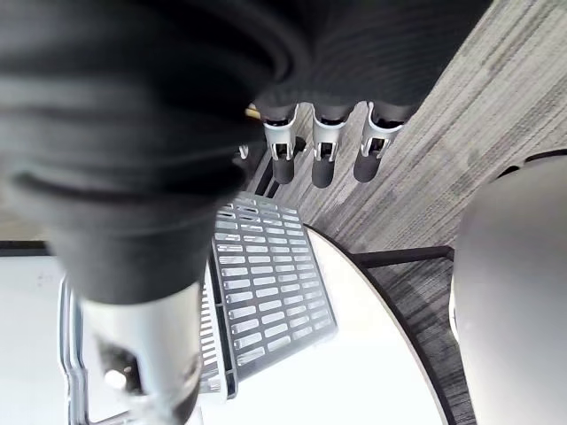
[request] Find the depth of pixel (x=271, y=127). Measure in mm. Use a full sentence.
[reply] Measured from the camera, pixel (x=271, y=127) is 138 mm away.
[request] If I'm looking through this camera, how far away is pixel (x=159, y=374)? Measure in mm. Use a full sentence.
[reply] The depth of pixel (x=159, y=374) is 75 mm.
[request] depth from camera for pixel (x=287, y=67)
Measure in mm. Use a full sentence.
[reply] Measured from the camera, pixel (x=287, y=67) is 61 mm away.
